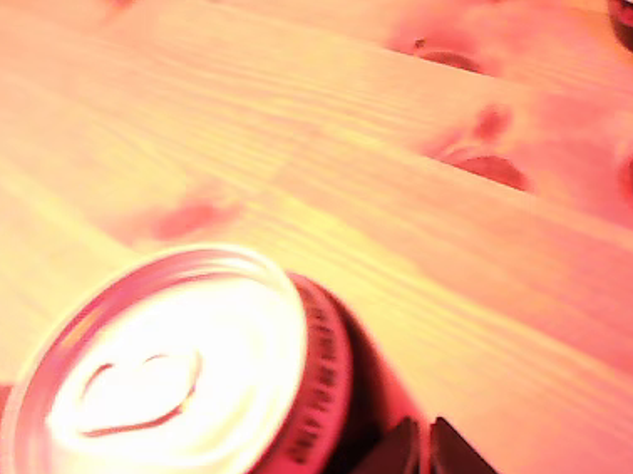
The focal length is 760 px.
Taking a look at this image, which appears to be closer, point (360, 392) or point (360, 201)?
point (360, 392)

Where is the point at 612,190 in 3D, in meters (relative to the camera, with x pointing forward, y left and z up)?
(0.253, -0.102, 0.017)

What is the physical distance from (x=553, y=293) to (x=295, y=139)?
0.483ft

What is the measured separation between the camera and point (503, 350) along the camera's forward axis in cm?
23.2

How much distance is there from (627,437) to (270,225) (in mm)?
166

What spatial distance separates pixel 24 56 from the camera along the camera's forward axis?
0.495 metres

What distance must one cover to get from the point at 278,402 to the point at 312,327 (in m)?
0.015

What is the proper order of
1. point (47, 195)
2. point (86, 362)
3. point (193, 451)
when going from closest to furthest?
point (193, 451)
point (86, 362)
point (47, 195)

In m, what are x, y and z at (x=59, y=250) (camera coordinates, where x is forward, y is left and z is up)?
(0.359, 0.114, -0.007)

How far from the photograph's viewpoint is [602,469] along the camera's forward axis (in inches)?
7.75

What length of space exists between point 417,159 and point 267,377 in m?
0.195

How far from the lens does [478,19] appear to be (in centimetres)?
34.1

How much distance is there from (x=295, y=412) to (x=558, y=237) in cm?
16.3

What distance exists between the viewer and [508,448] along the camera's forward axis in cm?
21.2

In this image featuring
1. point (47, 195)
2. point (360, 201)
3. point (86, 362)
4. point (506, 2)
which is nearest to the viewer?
point (86, 362)

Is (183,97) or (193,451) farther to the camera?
(183,97)

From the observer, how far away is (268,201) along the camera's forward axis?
1.058ft

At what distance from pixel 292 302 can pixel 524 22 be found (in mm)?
244

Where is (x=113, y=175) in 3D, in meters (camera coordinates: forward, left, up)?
(0.379, 0.096, 0.029)

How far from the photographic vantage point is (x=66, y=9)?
514 mm

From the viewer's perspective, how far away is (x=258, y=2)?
42.7cm

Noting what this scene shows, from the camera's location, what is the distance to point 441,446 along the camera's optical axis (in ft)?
0.372
